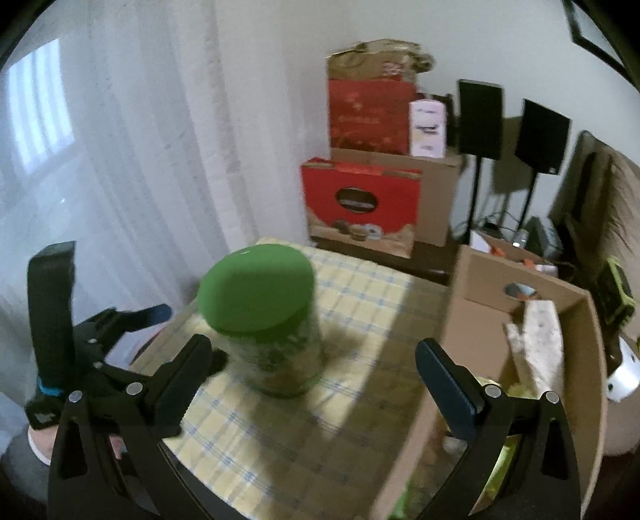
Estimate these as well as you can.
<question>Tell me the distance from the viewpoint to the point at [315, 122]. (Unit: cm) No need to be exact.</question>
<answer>60 cm.</answer>
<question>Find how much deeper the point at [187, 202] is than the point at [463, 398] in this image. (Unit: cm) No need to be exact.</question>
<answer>Estimated 35 cm.</answer>
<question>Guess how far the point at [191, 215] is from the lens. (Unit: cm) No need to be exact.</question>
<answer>43 cm, roughly.</answer>
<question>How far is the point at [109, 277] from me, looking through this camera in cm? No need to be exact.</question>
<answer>It's about 39 cm away.</answer>
